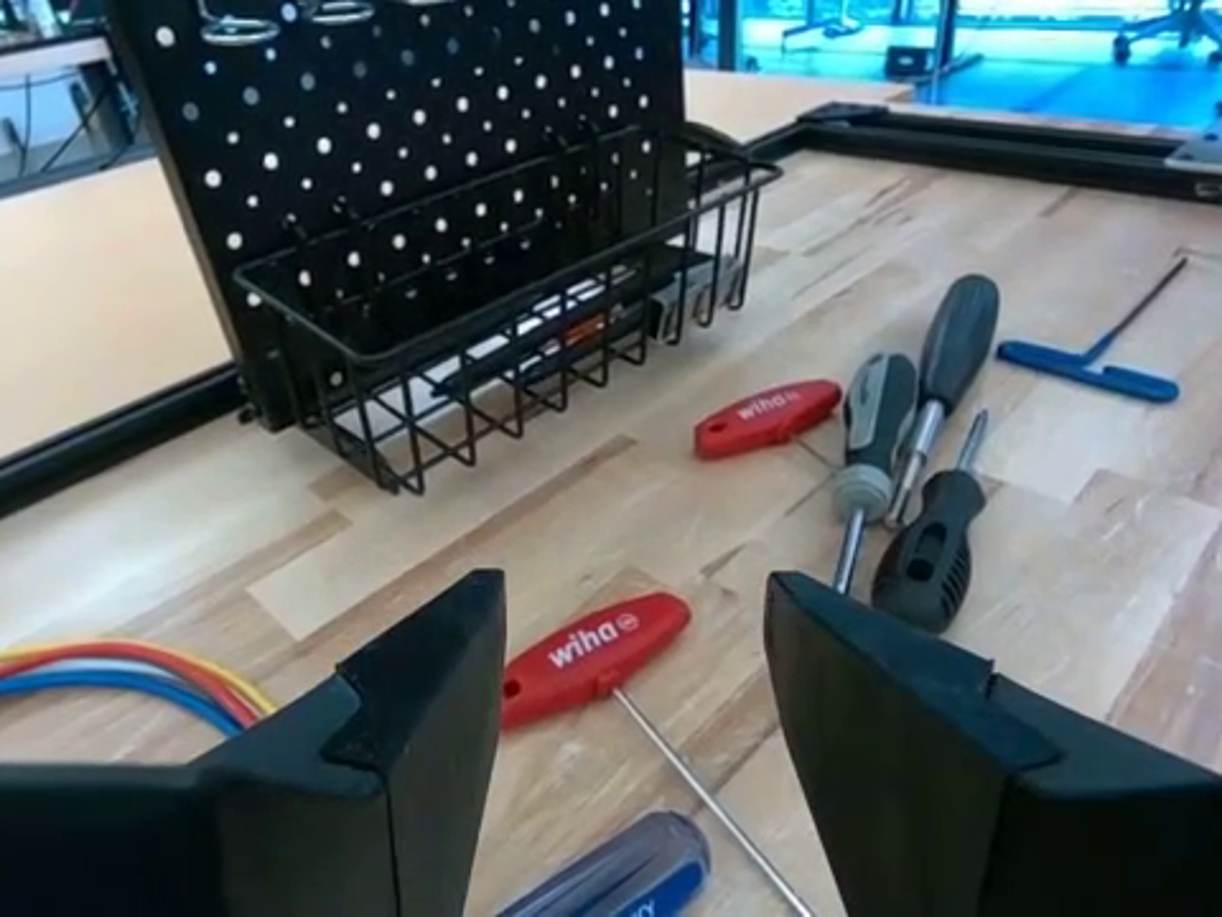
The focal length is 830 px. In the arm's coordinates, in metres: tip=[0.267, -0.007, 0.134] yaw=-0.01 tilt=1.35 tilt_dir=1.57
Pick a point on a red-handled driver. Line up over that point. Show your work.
Red-handled driver: at (589, 655)
Spot straight below the gripper: below the image
Error right in the image ≈ -0.004 m
Error up in the image ≈ 0.109 m
Image right, in the arm's axes = (cos(yaw), sin(yaw)) = (cos(-0.01), sin(-0.01)) = (1.000, -0.010)
Image up, in the arm's axes = (-sin(yaw), cos(yaw)) = (0.010, 1.000)
Move = error right × image right + error up × image up = -0.004 × (1.000, -0.010) + 0.109 × (0.010, 1.000) = (-0.003, 0.109) m
Goal = tip + move = (0.267, -0.007) + (-0.003, 0.109) = (0.264, 0.102) m
Distance to move = √((-0.003)² + 0.109²) = 0.109 m
Lined up to begin with (within 0.02 m)? 0.109 ≥ 0.02, so no
